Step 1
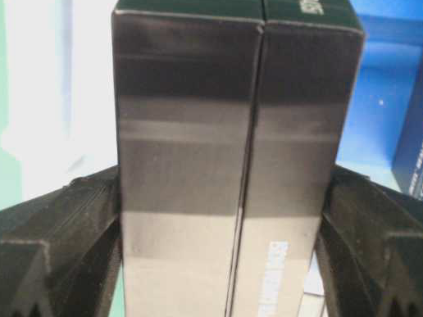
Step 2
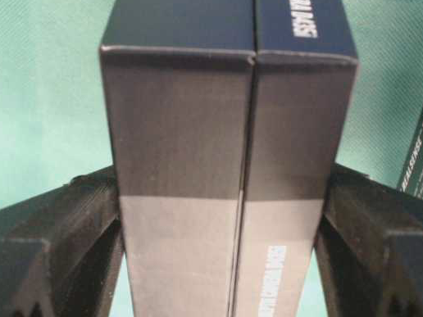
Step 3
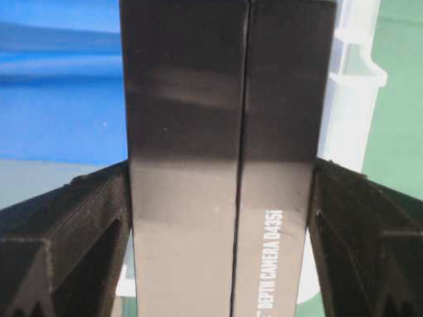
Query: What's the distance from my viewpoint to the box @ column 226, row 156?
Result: ~14.0 centimetres.
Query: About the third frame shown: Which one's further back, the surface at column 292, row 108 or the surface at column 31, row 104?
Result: The surface at column 31, row 104.
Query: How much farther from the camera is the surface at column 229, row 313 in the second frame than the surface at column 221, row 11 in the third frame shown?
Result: 3.1 centimetres.
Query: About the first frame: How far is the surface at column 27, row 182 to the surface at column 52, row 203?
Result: ~17.7 centimetres.
